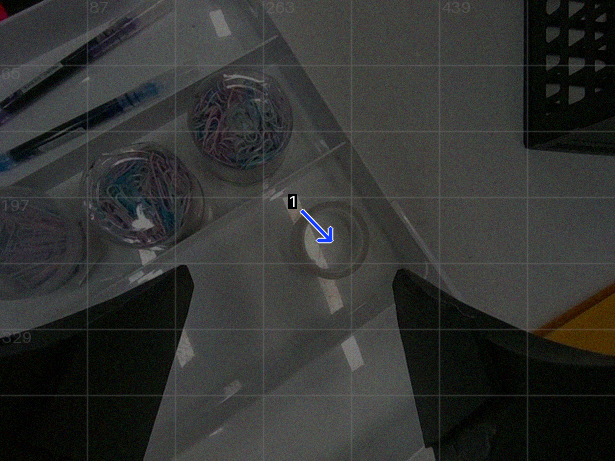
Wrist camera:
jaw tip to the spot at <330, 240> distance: 11.9 cm
